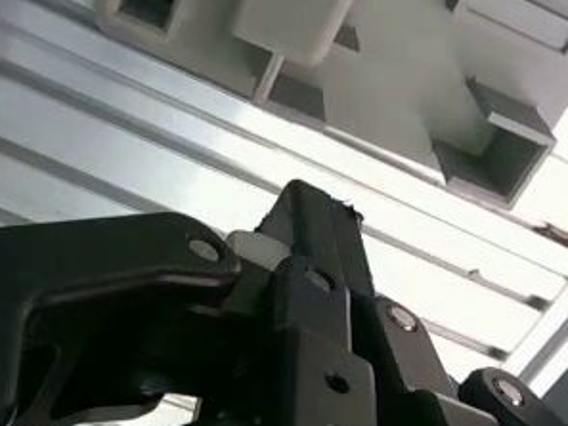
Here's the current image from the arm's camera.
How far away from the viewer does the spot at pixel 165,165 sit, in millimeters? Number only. 383
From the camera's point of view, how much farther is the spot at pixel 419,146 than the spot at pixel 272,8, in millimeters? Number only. 168
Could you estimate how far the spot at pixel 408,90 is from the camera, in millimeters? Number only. 357
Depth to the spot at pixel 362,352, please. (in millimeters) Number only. 123
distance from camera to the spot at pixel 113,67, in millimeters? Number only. 360
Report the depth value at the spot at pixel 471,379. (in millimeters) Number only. 123
